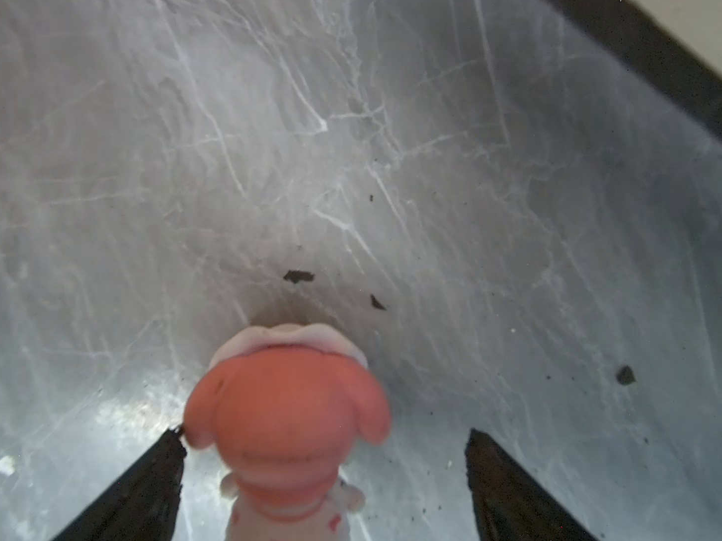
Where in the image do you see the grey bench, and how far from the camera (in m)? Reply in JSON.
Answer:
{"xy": [118, 177], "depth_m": 0.105}

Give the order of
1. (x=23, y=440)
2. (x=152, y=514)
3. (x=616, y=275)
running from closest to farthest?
(x=152, y=514) < (x=23, y=440) < (x=616, y=275)

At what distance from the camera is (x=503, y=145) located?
131mm

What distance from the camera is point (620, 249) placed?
5.59 inches

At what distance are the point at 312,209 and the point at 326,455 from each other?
7.3cm

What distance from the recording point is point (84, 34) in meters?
0.10

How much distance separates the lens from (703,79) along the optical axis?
0.15 meters

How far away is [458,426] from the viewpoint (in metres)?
0.13

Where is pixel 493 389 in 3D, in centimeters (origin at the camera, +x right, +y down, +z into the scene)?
(4.9, 4.2, 13.4)

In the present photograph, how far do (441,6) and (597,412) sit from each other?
0.16 m

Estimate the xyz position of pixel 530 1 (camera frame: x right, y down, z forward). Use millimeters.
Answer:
(63, -96, 131)

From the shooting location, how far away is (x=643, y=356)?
0.15m

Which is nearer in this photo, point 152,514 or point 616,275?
point 152,514

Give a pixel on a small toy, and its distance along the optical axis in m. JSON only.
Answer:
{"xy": [287, 424], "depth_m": 0.086}

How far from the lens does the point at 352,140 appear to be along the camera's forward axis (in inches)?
4.72

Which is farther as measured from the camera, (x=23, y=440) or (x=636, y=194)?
(x=636, y=194)

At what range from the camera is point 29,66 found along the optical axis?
98 mm

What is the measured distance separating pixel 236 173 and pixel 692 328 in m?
0.19

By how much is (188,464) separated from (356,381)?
6.9 centimetres
